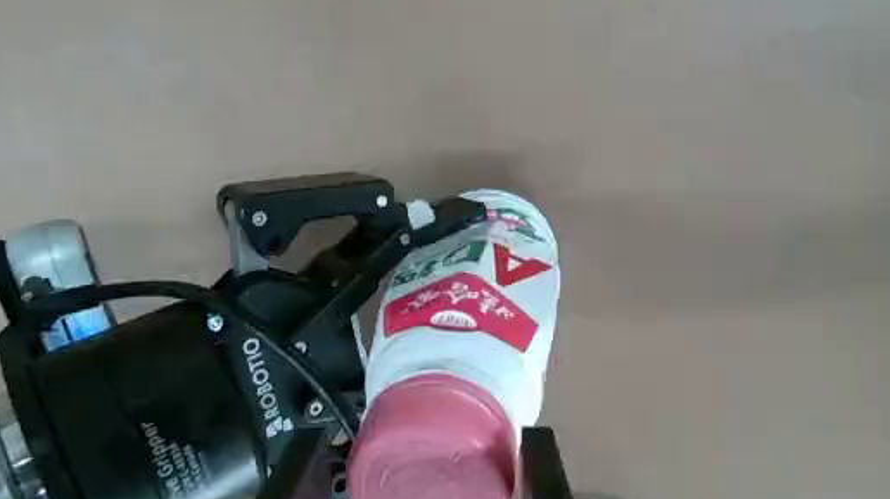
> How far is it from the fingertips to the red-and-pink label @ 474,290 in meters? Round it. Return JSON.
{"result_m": 0.06}
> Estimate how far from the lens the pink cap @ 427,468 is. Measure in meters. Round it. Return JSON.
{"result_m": 0.15}
